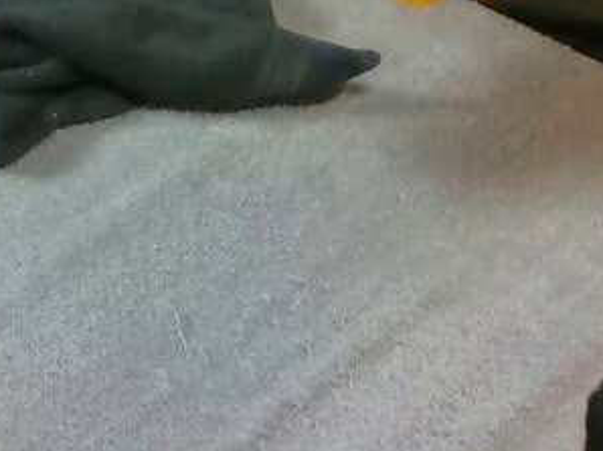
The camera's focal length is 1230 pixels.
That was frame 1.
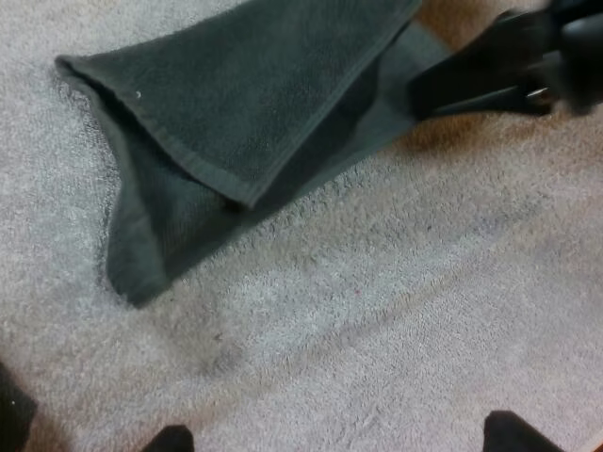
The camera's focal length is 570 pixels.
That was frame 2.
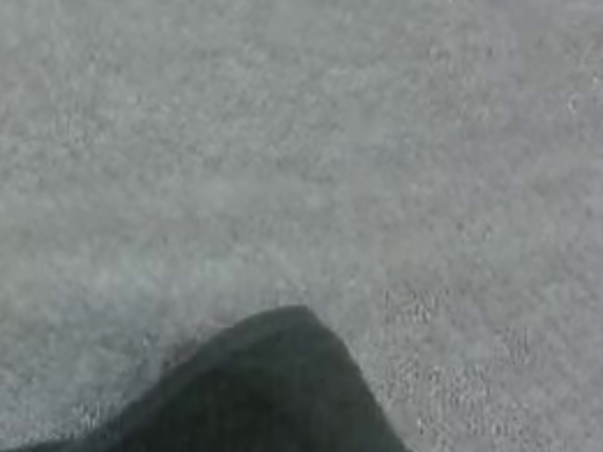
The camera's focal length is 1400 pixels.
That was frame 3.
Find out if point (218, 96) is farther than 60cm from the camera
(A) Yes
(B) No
B
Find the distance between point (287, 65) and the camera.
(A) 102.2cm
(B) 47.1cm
B
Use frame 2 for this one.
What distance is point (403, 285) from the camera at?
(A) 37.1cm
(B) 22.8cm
A
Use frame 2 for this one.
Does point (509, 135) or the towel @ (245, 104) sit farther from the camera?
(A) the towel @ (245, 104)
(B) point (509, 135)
B
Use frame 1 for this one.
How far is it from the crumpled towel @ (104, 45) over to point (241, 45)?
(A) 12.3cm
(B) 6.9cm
B
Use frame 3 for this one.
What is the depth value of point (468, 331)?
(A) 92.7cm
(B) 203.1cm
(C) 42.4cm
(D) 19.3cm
C
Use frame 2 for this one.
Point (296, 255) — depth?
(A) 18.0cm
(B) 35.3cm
B
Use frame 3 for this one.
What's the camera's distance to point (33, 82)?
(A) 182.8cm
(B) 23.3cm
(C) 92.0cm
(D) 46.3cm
D
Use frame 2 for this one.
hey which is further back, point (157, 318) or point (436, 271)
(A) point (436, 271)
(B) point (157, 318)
A
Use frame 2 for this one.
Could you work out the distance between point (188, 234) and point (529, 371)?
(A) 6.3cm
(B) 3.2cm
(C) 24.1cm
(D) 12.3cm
C
